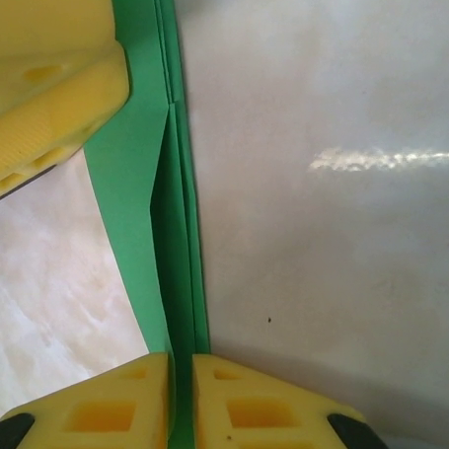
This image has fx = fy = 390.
(1) For the next grasp on the green paper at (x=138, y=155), shift left or shift right? Return JSON.
Solution: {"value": "left"}
(2) How far does the arm still need to advance before the fingertips are even with the green paper, in millimeters? Return JSON.
Solution: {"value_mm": 20}
(3) According to the camera on the gripper, do we move up or down to point at the green paper? Return JSON.
Solution: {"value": "up"}
